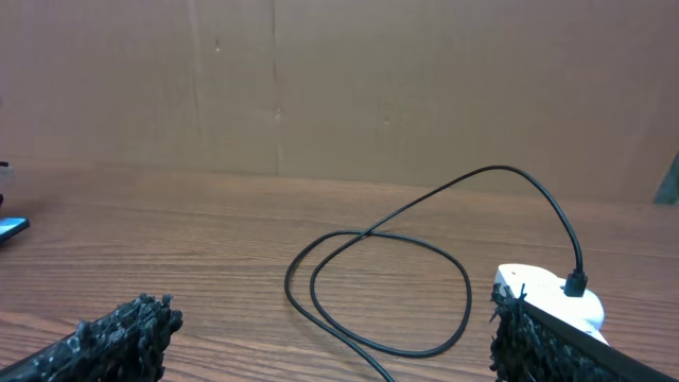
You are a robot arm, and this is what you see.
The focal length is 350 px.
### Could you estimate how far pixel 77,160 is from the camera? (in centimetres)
about 70.5 centimetres

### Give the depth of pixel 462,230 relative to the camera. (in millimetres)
about 487 millimetres

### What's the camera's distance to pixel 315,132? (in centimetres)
about 61.1 centimetres

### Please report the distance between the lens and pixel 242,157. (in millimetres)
about 651 millimetres

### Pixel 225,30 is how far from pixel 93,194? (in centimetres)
about 35.0 centimetres

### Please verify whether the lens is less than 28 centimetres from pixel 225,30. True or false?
false

